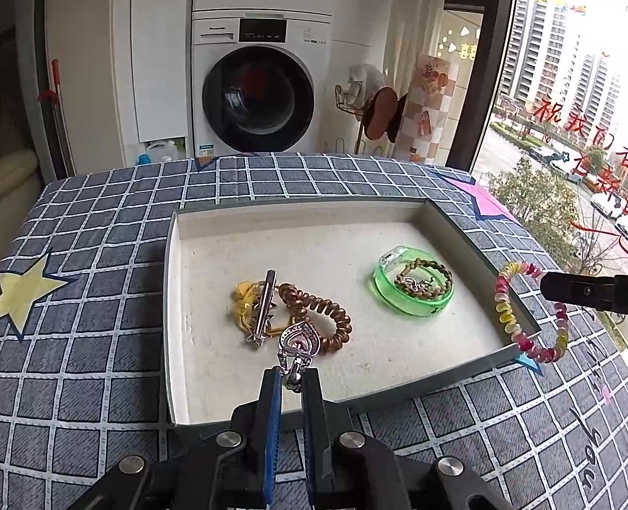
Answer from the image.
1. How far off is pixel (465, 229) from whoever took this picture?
393 mm
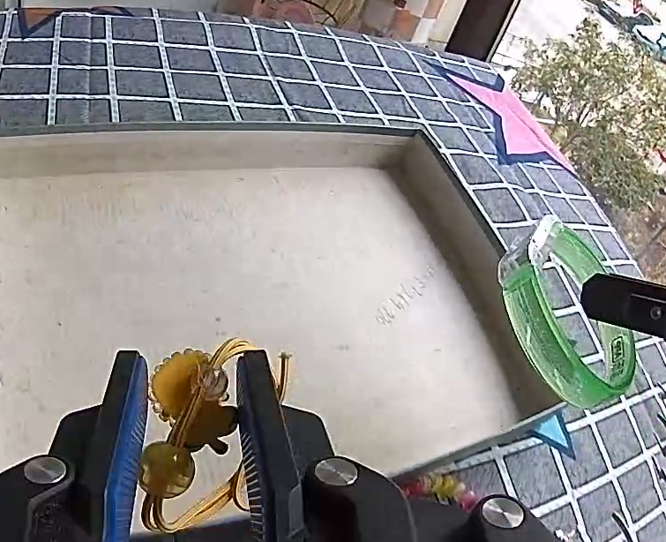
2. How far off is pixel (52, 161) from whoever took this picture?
266 mm
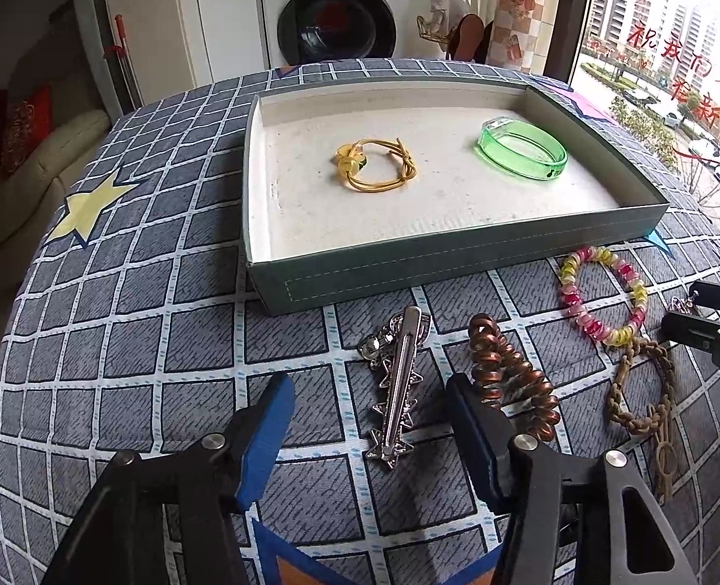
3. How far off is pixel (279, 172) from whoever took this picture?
210 mm
